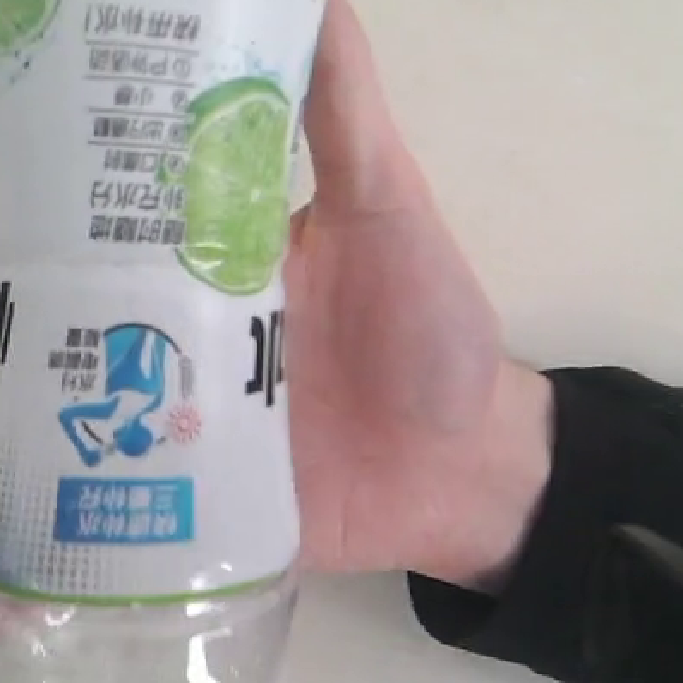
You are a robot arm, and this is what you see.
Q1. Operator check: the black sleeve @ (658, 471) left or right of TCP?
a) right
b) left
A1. a) right

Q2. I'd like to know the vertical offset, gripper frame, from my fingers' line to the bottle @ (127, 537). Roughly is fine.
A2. up by 1 centimetre

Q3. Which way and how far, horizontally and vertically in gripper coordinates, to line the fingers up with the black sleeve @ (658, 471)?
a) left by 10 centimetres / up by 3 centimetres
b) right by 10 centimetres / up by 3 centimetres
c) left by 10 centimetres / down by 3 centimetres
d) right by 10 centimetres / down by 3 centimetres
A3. d) right by 10 centimetres / down by 3 centimetres

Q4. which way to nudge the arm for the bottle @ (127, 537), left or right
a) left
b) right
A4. a) left

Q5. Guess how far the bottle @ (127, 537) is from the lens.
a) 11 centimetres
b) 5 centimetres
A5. a) 11 centimetres

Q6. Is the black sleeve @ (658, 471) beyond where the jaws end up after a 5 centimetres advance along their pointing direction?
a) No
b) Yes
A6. b) Yes

